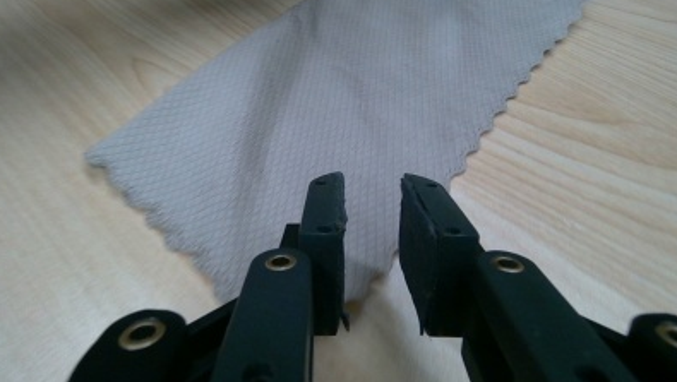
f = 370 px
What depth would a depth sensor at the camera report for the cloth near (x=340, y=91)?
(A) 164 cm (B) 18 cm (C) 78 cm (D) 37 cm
(B) 18 cm
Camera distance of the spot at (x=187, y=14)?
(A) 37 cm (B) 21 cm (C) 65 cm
(B) 21 cm
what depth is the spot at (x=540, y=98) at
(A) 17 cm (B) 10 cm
(A) 17 cm
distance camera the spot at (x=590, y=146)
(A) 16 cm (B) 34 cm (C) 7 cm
(A) 16 cm
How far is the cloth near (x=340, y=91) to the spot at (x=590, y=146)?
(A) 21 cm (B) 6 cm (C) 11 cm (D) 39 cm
(C) 11 cm
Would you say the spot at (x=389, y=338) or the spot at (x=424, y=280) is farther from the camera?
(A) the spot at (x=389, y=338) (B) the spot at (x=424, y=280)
(A) the spot at (x=389, y=338)
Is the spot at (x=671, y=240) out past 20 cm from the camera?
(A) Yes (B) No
(B) No
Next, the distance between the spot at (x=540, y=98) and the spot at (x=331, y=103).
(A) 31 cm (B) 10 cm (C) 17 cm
(B) 10 cm
